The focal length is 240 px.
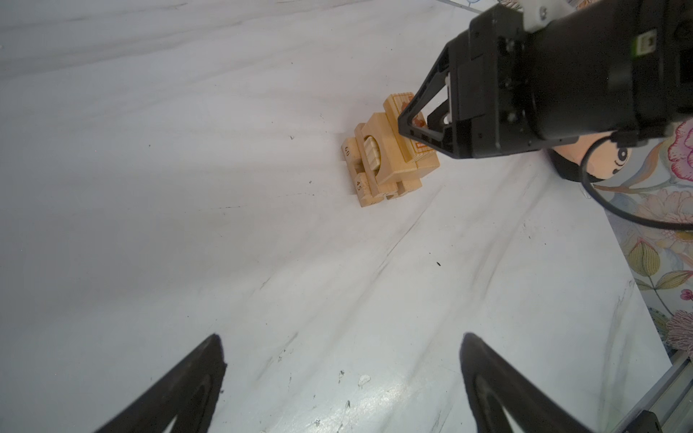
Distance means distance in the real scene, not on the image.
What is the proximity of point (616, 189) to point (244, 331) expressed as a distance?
762 mm

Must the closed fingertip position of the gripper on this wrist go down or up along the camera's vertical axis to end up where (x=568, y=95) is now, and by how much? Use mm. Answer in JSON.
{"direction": "up", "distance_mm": 101}

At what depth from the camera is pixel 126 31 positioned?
23.7 centimetres

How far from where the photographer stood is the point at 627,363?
1.262ft

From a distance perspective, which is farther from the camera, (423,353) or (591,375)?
(591,375)

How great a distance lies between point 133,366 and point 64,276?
0.259ft

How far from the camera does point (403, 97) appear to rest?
225 millimetres

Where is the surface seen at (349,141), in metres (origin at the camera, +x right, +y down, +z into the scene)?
(0.006, -0.069, 0.265)

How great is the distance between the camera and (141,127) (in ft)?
0.720

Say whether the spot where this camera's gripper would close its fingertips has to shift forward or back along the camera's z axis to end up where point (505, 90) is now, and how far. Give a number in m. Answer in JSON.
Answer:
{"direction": "forward", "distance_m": 0.026}

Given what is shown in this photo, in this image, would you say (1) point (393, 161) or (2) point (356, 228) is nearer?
(1) point (393, 161)

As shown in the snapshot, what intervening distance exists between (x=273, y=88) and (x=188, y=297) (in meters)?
0.220

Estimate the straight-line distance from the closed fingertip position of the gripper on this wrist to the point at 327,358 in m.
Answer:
0.153

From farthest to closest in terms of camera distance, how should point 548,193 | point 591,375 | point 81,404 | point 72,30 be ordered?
point 548,193 > point 591,375 > point 72,30 > point 81,404

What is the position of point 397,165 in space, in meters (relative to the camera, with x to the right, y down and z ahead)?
(0.050, -0.038, 0.222)

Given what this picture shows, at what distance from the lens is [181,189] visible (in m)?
0.218

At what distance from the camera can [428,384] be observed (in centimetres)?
25.5

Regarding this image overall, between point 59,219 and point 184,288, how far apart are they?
101 millimetres

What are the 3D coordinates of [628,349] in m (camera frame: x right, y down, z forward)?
(0.464, 0.212, 0.395)

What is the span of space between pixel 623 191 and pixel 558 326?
0.387 m

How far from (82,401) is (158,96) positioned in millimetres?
233

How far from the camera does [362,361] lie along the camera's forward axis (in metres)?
0.236

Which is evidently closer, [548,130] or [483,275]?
[548,130]

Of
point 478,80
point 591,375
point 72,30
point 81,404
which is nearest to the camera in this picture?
point 478,80

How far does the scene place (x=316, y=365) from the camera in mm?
219

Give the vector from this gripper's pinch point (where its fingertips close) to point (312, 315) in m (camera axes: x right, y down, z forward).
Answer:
(-0.029, 0.043, 0.136)

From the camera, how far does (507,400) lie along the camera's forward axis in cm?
6.9
